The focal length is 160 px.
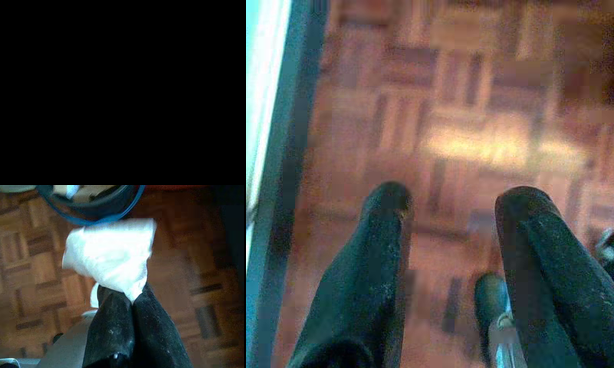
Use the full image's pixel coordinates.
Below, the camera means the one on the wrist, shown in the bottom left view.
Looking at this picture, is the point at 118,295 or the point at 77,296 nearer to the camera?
the point at 118,295

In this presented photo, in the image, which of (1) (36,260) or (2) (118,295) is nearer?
(2) (118,295)

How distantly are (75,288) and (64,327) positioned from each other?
166 mm

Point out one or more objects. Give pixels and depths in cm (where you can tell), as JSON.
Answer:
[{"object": "bin", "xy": [96, 209]}, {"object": "parquet floor", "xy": [33, 279], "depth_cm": 68.9}, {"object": "crumpled white tissue", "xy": [110, 257], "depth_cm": 8.6}]

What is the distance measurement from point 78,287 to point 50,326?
0.198 meters

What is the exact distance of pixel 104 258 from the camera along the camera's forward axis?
88 mm

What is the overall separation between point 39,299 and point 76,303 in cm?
16.1

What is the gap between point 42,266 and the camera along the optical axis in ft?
2.246

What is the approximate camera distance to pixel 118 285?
70 millimetres

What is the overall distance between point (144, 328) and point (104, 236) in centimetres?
5.9

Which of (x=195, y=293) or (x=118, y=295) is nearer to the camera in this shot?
(x=118, y=295)

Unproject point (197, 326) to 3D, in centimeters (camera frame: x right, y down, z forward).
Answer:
(28.9, 19.1, 61.3)

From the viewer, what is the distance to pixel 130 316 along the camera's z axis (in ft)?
0.199

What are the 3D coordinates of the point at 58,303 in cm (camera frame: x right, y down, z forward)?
(-26.5, 11.5, 67.2)

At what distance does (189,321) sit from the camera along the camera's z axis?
61.6 centimetres

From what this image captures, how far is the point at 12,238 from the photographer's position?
0.712 m

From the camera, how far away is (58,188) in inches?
17.99

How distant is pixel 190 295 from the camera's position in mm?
615
